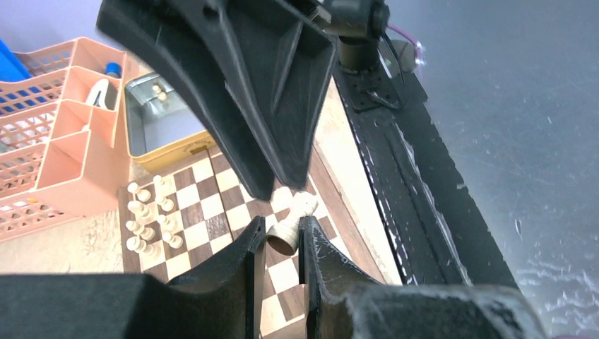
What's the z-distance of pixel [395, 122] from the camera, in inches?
About 17.7 inches from the camera.
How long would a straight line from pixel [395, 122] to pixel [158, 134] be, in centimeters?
Roughly 39.0 centimeters.
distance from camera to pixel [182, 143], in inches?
Roughly 17.0 inches from the viewpoint.
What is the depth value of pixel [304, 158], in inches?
Its depth is about 5.6 inches.
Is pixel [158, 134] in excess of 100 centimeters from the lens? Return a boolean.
False
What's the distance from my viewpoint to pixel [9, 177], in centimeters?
I'd estimate 48.1 centimeters.
